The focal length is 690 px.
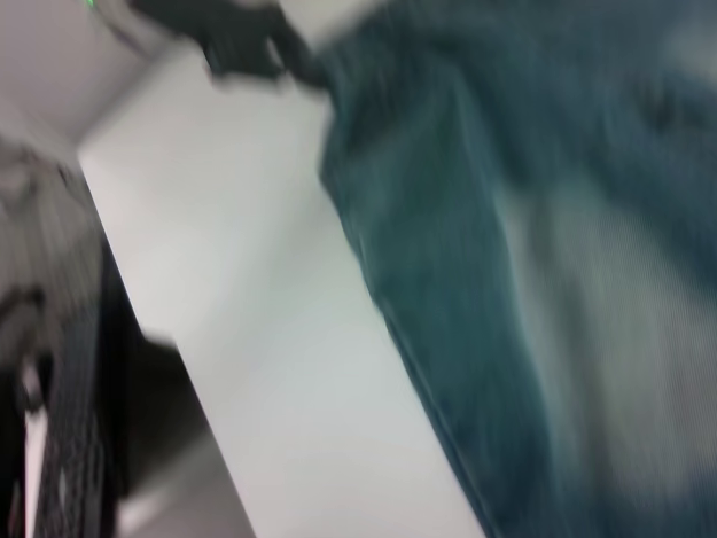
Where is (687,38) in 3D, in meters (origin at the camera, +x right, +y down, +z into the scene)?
(0.176, -0.123, 0.374)

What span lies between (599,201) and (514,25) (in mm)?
169

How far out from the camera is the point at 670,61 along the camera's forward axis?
0.372m

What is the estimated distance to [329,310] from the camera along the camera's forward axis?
1.461 feet

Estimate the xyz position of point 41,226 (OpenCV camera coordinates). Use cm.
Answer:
(-92.6, -12.4, 206.3)

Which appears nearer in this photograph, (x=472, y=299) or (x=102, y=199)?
(x=472, y=299)

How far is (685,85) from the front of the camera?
35.8cm

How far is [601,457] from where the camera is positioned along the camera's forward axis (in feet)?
0.947

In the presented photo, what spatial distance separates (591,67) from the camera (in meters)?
0.403

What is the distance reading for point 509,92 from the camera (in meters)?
0.436

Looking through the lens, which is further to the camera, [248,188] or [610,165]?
[248,188]

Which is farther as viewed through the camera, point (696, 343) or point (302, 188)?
point (302, 188)

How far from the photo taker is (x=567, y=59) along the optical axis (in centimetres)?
41.9

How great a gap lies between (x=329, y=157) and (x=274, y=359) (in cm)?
15.8

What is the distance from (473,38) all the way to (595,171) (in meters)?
0.167

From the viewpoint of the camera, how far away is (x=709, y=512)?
0.840 ft

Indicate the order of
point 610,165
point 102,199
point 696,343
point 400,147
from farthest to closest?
point 102,199 → point 400,147 → point 610,165 → point 696,343

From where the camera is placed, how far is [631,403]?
29.2cm

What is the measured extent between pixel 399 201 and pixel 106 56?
539 mm

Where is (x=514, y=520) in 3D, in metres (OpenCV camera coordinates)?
(0.067, 0.108, 0.299)

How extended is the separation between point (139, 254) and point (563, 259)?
0.419 m

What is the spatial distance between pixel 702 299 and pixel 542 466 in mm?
99

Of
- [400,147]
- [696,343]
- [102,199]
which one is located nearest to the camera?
[696,343]
